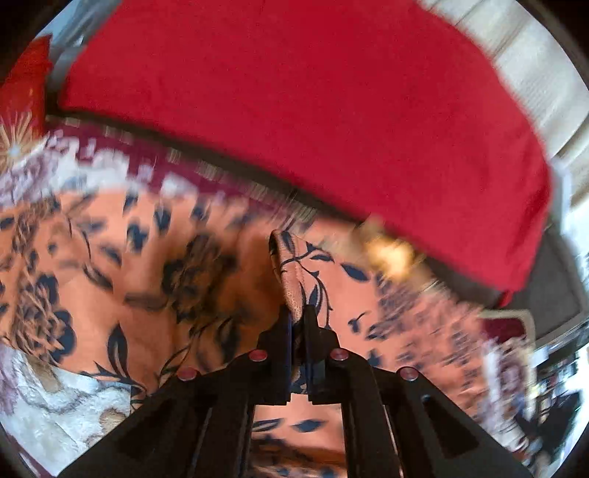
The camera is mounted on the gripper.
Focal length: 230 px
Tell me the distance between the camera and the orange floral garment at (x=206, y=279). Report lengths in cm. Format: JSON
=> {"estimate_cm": 17.4}
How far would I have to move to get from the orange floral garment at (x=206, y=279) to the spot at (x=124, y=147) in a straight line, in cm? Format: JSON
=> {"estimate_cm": 20.1}
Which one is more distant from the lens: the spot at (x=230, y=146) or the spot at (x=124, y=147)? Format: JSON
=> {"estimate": "spot at (x=230, y=146)"}
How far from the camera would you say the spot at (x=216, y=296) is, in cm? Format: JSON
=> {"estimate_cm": 16.9}
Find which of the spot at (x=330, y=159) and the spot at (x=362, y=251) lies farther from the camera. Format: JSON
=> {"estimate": "spot at (x=330, y=159)"}
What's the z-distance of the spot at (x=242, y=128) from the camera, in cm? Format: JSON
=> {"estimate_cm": 28.2}
